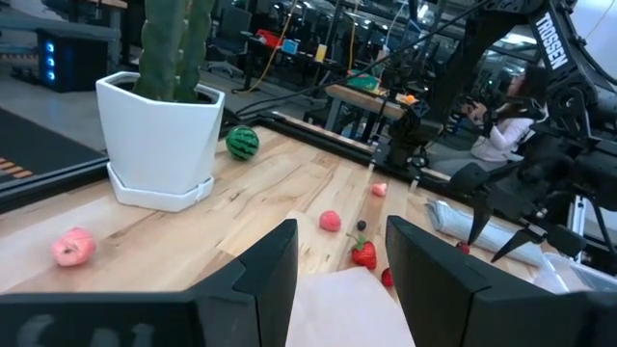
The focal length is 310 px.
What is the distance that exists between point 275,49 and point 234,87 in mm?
719

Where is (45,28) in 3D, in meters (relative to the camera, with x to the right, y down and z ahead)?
(-2.188, -1.217, 2.539)

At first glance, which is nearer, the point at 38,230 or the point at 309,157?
the point at 38,230

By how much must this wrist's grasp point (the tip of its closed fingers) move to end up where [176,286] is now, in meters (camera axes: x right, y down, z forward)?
(-0.138, 0.086, 0.185)

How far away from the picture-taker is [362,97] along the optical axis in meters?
1.969

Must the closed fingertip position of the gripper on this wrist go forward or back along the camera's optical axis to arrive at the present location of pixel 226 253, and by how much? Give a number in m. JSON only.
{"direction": "forward", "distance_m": 0.244}

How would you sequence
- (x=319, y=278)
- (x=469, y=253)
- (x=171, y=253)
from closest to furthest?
(x=171, y=253) < (x=319, y=278) < (x=469, y=253)

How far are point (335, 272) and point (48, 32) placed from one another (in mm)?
3298

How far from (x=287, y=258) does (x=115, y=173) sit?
0.385 meters

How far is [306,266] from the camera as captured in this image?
0.373m

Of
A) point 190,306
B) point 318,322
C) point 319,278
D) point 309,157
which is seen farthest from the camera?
point 309,157

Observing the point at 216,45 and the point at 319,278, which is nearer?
the point at 319,278

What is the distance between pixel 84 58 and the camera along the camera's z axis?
2736 mm

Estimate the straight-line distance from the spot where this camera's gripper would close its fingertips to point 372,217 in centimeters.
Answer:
44.0

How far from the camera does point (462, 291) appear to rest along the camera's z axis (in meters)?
0.061

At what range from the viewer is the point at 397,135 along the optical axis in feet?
2.452

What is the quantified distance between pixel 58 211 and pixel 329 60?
3514 millimetres

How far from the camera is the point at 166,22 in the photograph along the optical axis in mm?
332

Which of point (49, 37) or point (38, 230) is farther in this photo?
point (49, 37)

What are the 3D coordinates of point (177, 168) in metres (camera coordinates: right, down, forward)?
(-0.159, -0.010, 0.368)

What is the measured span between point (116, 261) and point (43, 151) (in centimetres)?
201.4

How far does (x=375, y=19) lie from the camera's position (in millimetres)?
3717

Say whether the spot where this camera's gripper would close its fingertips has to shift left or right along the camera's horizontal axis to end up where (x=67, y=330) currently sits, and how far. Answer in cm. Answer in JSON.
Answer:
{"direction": "left", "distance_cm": 3.9}

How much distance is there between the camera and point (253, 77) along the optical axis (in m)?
4.446

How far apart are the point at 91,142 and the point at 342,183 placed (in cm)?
207.5

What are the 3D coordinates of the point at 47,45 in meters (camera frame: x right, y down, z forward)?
(-2.175, -1.076, 2.541)

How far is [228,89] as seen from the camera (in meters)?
3.897
